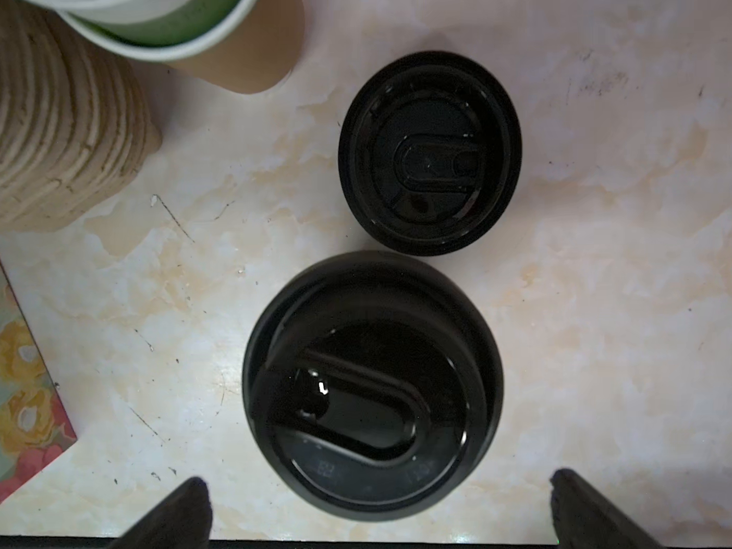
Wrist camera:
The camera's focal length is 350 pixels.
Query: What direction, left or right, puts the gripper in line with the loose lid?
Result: right
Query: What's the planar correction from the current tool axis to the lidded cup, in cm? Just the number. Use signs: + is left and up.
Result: +0.3, +1.9
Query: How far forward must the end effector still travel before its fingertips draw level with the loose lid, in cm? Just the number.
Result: 13.9
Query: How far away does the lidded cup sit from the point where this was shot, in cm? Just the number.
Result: 10.4
